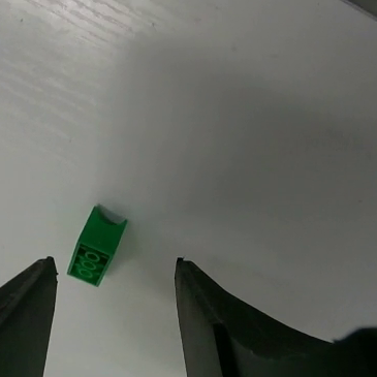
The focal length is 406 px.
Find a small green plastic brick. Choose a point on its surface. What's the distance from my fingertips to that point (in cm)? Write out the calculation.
Where the fingertips would meet: pixel (114, 271), depth ≈ 14.9 cm
Small green plastic brick: pixel (95, 246), depth ≈ 16.0 cm
Forward = object depth - fingertip depth = 16.0 - 14.9 = 1.1 cm
Right of the fingertips ≈ -0.8 cm
Down from the fingertips ≈ -0.9 cm
Total distance = √(forward² + right² + down²) = √(1.1² + (-0.8)² + (-0.9)²) = 1.6 cm
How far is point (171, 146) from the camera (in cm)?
15.2
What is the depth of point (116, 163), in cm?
16.0
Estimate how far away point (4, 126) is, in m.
0.161
